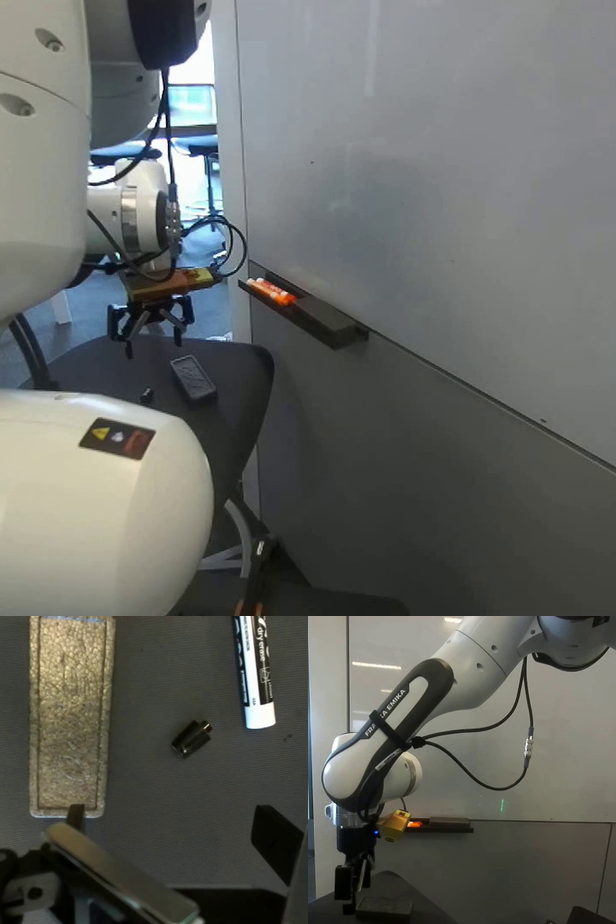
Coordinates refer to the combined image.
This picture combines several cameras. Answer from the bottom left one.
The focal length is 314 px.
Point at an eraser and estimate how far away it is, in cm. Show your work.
Position in the image: (68, 714)
Edges: (30, 716), (109, 717)
Apparent size = sqrt((109 - 30)^2 + (717 - 716)^2) = 79 px
Physical size ≈ 5.0 cm
Depth = focal length * physical size / apparent size = 314 * 5.0 / 79 = 19.9 cm
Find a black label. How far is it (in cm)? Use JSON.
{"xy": [264, 664], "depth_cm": 21.2}
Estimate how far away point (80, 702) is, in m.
0.20
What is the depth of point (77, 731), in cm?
20.1
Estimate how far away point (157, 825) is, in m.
0.25
